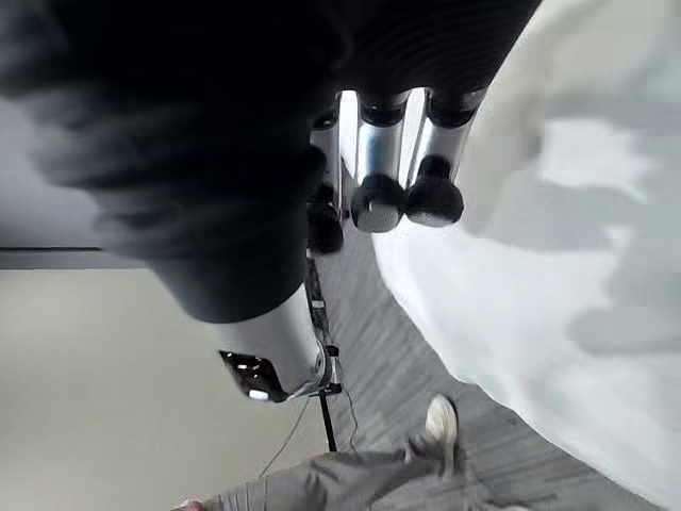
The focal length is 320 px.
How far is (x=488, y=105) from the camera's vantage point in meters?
0.22

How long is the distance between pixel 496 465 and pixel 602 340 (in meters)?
0.91

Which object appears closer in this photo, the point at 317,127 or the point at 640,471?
the point at 317,127

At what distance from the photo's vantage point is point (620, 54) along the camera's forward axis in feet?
0.51

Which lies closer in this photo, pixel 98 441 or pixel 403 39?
pixel 403 39

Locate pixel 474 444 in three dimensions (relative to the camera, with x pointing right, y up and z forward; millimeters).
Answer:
(413, -514, 926)

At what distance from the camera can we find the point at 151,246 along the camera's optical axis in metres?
0.06

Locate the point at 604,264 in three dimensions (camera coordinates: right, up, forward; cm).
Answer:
(15.5, 0.1, 18.0)

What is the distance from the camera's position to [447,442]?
3.251ft

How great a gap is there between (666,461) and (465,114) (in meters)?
0.23

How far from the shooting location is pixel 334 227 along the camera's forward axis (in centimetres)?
12.7

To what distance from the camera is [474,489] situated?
3.050ft

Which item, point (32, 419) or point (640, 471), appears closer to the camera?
point (640, 471)

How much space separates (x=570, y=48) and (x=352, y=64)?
179 millimetres

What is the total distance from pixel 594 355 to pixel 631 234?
0.245ft

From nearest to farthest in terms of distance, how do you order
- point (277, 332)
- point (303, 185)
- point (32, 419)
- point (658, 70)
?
point (303, 185), point (277, 332), point (658, 70), point (32, 419)

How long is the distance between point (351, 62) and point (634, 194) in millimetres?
179

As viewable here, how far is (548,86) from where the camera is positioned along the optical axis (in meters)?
0.19

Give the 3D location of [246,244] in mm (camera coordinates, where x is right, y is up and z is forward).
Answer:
(-17, 5, 65)

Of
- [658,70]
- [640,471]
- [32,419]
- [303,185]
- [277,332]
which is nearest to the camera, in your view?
[303,185]

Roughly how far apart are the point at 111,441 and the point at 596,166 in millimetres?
2316

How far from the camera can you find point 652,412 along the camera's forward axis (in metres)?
0.17

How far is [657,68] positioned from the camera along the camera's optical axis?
0.14 m
